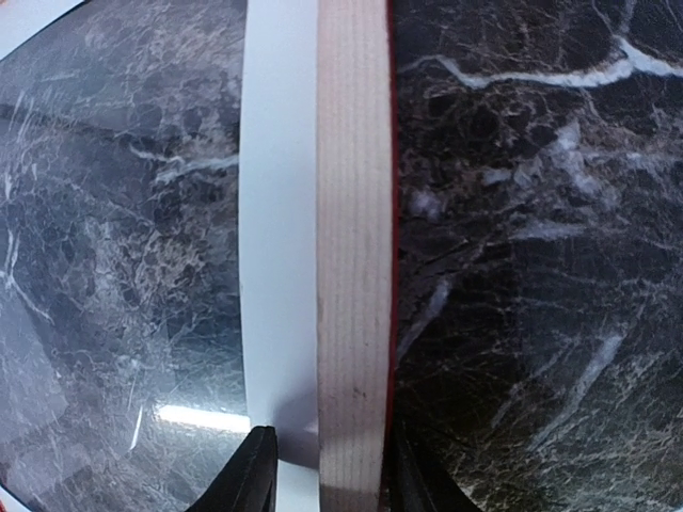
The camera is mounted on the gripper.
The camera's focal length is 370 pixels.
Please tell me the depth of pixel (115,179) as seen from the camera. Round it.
The camera is 11 cm from pixel (115,179).

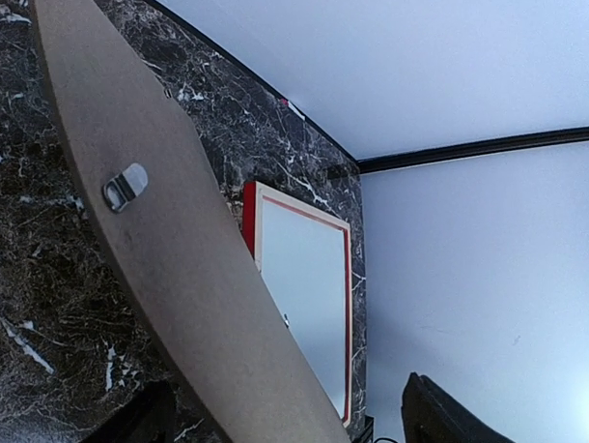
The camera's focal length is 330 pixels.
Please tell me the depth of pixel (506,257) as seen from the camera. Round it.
The camera is 72 cm from pixel (506,257).

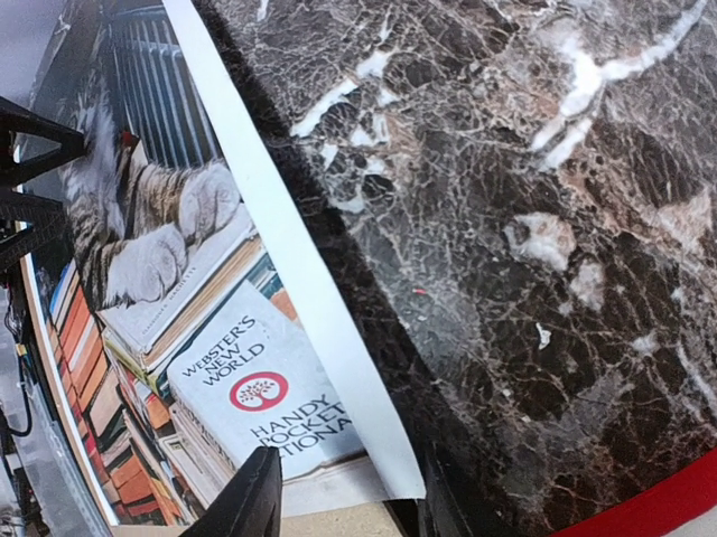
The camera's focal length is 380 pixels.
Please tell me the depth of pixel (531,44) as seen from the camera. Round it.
The camera is 8 cm from pixel (531,44).

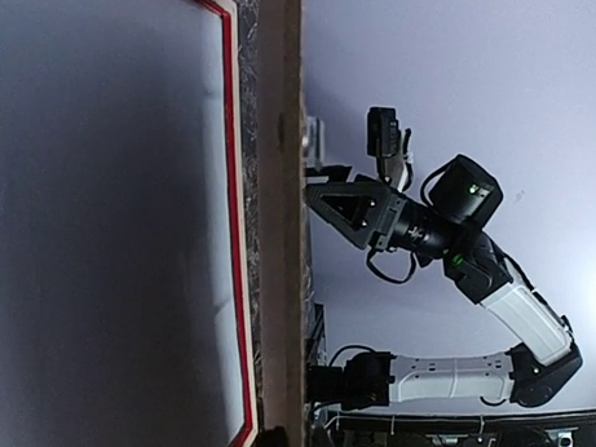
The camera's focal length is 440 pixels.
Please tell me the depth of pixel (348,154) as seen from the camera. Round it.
The camera is 81 cm from pixel (348,154).

